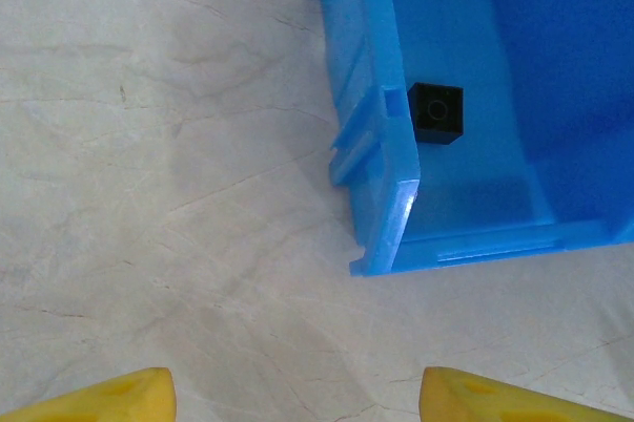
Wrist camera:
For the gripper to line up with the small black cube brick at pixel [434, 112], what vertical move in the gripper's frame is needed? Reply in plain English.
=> In the wrist view, the vertical jog that puts the tool tip in line with the small black cube brick at pixel [434, 112] is 0.027 m up.
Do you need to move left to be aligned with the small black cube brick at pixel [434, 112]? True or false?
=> false
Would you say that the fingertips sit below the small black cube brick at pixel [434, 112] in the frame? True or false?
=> True.
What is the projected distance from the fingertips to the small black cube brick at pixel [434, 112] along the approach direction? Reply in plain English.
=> Moving straight along its axis, the tool tip reaches the level of the small black cube brick at pixel [434, 112] after 0.200 m.
